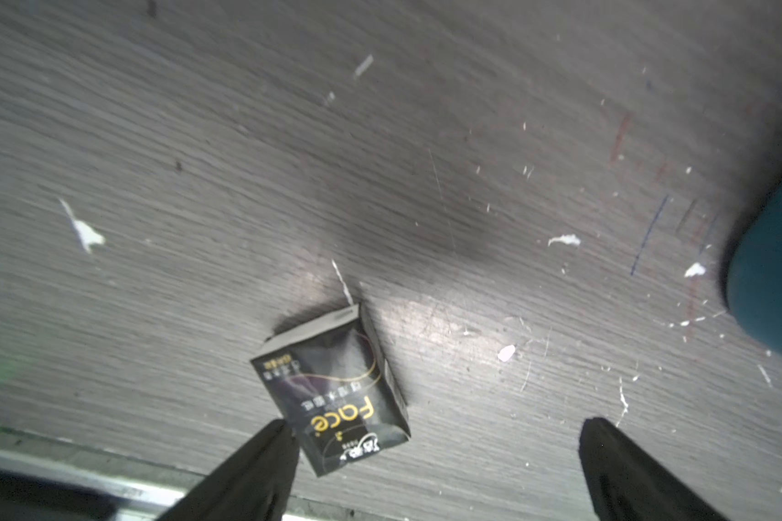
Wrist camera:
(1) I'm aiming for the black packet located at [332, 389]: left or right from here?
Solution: Left
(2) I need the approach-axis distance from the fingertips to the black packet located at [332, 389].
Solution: About 2.8 cm
